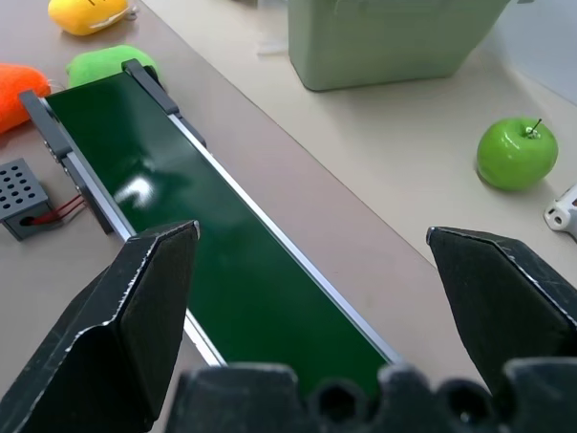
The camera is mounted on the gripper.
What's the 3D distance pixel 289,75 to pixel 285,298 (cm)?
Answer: 33.7 centimetres.
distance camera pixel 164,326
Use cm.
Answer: 7.5 centimetres.
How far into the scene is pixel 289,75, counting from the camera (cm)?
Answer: 48.2 centimetres.
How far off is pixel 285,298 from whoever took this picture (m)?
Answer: 0.239 metres.
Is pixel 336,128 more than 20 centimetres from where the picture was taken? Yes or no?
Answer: Yes.
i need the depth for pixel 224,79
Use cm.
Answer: 46.3 centimetres.
